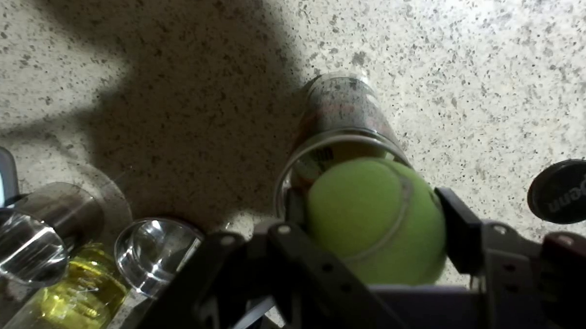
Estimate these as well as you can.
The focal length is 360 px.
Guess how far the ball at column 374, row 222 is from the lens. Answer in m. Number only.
0.145
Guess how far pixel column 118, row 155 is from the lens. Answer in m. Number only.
0.430
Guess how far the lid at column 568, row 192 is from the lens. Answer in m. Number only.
0.376
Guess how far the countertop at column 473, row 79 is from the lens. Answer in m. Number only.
0.349
